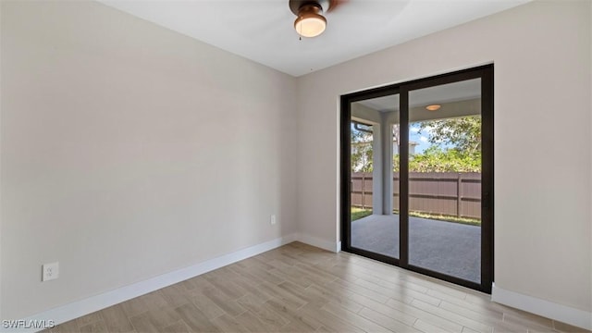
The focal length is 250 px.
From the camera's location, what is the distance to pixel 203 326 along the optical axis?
1.88 m

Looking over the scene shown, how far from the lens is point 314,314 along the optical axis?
6.61 feet

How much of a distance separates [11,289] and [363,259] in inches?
126

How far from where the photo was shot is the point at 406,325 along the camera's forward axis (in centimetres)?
188

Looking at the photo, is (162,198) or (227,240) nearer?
(162,198)

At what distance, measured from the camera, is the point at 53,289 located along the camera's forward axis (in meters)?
1.88

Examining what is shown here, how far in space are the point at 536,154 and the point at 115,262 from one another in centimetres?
370

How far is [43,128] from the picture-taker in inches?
72.3

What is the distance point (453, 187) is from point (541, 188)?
78cm

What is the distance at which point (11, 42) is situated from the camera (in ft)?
5.64

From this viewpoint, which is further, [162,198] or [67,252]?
[162,198]

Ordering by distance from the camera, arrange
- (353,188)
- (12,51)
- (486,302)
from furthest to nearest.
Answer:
1. (353,188)
2. (486,302)
3. (12,51)

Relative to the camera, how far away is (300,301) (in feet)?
7.28

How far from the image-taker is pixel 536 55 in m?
2.03

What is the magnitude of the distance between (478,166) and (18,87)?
12.8 feet

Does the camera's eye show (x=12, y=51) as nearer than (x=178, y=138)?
Yes

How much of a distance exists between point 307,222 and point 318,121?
1.54 metres

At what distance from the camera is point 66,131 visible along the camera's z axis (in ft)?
6.33

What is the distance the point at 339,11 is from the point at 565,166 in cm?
222

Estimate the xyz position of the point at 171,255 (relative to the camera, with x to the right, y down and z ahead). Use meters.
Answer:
(-1.28, 0.92, 2.54)

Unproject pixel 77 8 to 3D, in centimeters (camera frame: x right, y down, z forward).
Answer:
(-176, -127, 198)

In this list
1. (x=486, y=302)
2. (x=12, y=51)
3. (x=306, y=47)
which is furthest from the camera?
(x=306, y=47)

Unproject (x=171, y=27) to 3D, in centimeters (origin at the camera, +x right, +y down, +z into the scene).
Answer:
(-125, -140, 247)
